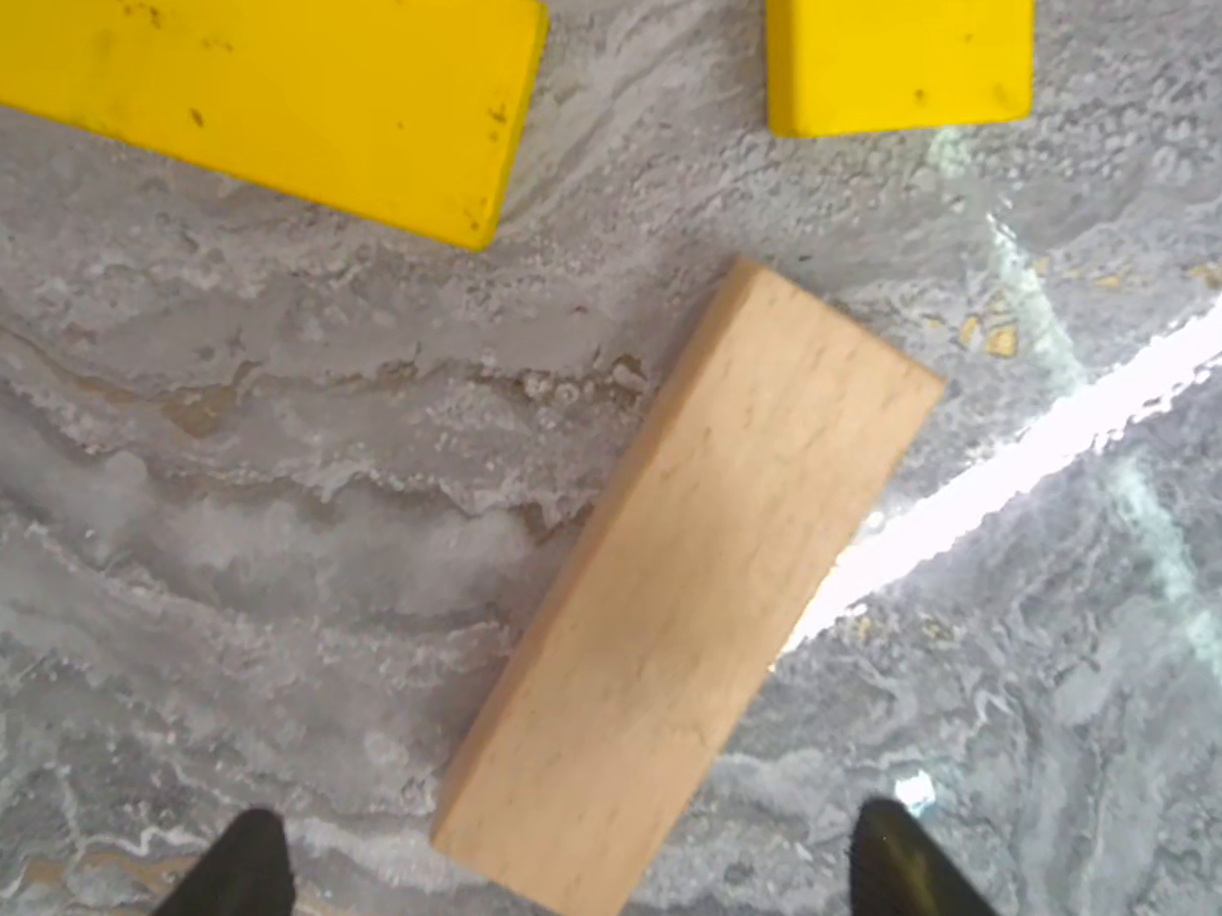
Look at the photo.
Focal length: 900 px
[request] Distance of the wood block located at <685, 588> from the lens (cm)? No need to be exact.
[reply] The depth is 12 centimetres.
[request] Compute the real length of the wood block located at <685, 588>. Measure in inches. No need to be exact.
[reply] Probably 4 inches.
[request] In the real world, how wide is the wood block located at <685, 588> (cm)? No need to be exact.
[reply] Approximately 3 centimetres.
